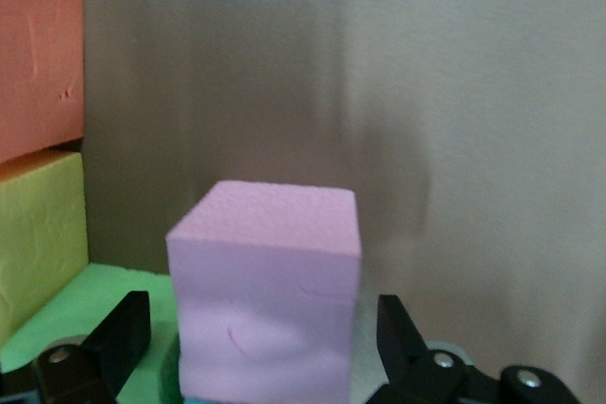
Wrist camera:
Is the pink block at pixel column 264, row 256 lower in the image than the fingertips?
No

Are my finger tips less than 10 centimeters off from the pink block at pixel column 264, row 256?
Yes

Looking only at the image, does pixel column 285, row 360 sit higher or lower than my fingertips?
Lower

